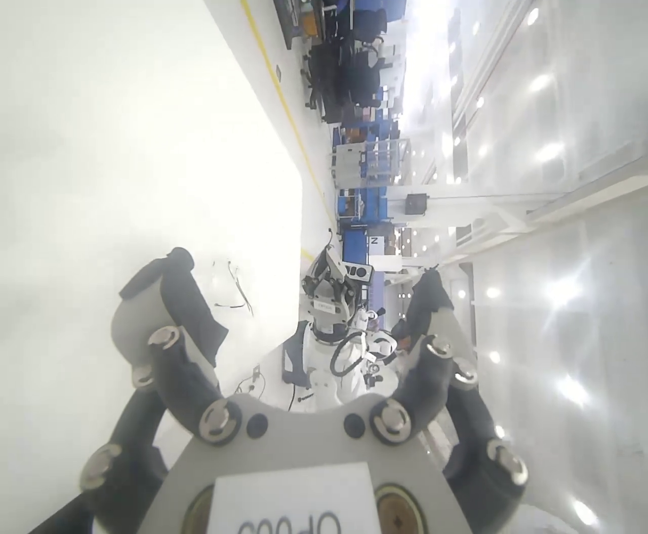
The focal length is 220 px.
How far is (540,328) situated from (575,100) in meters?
3.77

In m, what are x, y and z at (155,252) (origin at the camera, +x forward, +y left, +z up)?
(0.262, 0.181, 0.015)

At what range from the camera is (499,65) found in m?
5.00

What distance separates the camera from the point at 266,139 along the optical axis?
0.56 metres

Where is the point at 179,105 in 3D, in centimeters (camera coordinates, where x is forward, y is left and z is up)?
(29.5, 17.2, 20.8)

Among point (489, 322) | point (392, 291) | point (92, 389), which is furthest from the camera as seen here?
point (392, 291)

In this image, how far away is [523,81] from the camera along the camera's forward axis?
14.473 ft

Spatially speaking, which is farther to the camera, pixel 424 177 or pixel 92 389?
pixel 424 177

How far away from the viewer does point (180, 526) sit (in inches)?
1.72

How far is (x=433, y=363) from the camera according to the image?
0.07 meters

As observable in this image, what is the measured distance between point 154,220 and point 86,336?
5.16 inches

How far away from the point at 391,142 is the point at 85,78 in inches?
238.93

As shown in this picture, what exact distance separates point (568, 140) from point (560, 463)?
507.6cm

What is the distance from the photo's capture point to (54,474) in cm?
17.7

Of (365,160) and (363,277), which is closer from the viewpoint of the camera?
(363,277)

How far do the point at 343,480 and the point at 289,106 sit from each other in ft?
10.89

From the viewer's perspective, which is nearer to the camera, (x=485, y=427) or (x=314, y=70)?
(x=485, y=427)

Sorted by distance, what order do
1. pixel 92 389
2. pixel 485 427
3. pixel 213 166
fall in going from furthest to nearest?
pixel 213 166, pixel 92 389, pixel 485 427

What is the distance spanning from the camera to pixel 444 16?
15.740 ft

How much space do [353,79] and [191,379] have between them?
4.22 meters

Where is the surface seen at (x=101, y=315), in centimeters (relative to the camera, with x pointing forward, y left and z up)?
(20.8, 19.4, -4.7)

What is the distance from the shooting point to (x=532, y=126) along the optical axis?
4.31m

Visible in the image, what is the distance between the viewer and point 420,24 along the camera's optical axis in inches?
188.73
